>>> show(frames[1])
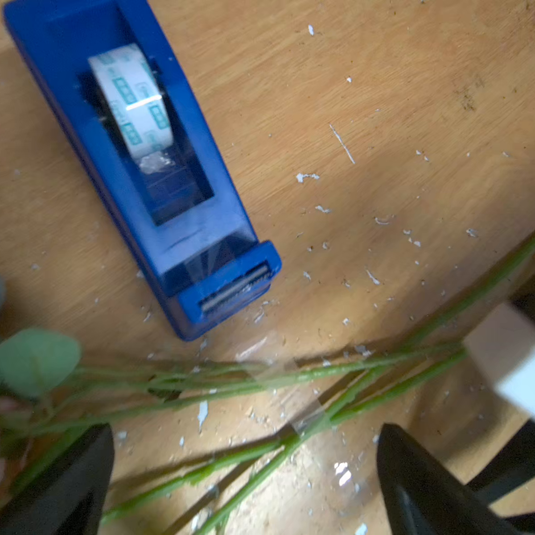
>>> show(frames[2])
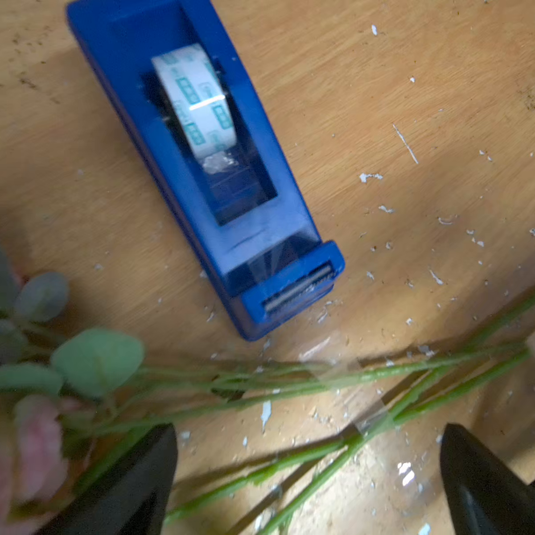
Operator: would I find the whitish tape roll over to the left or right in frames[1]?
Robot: Left.
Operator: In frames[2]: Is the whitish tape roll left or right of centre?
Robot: Left.
